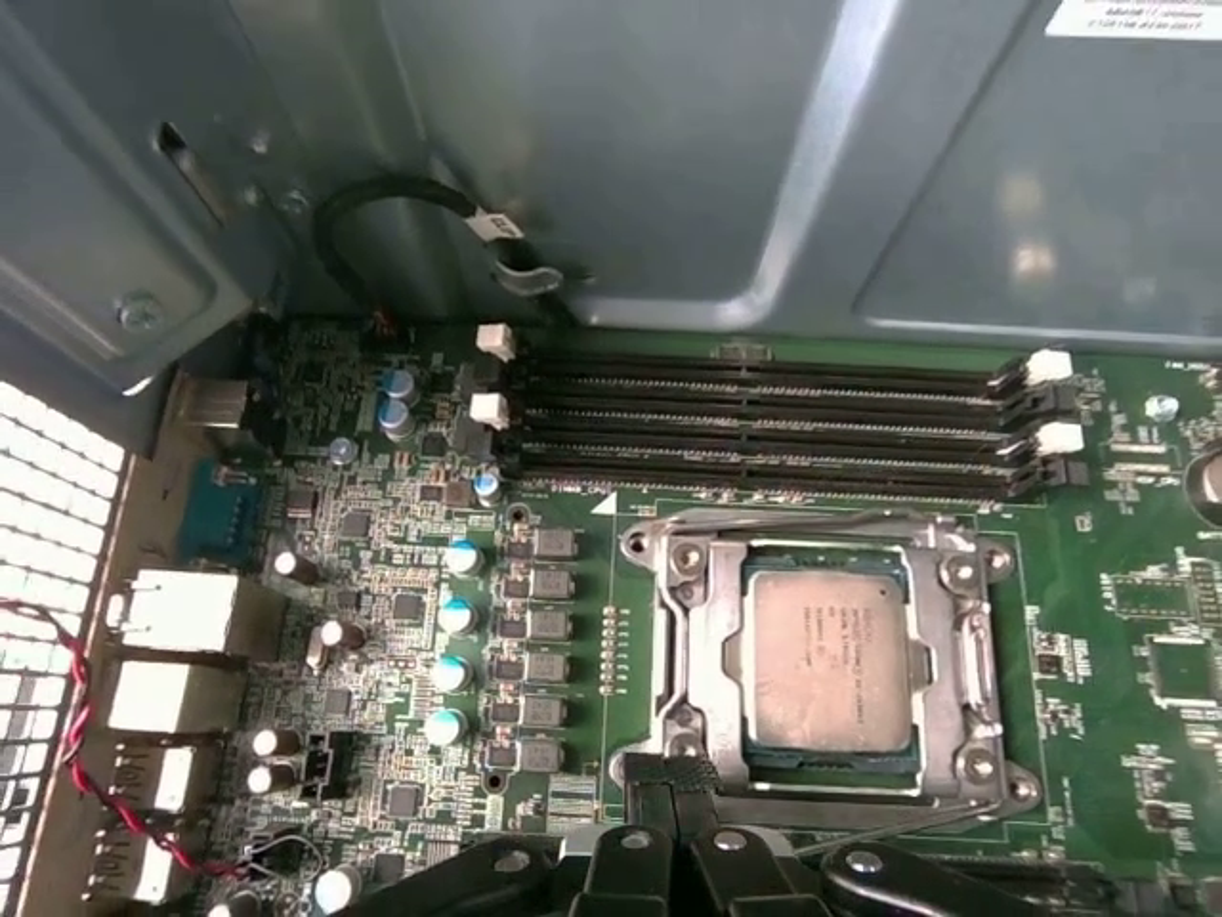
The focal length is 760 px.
For it to be horizontally centred in the picture, the green circuit board at <1110, 610> would have to travel to the left.
The side of the image the green circuit board at <1110, 610> must move toward to reach the chip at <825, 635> is the left.
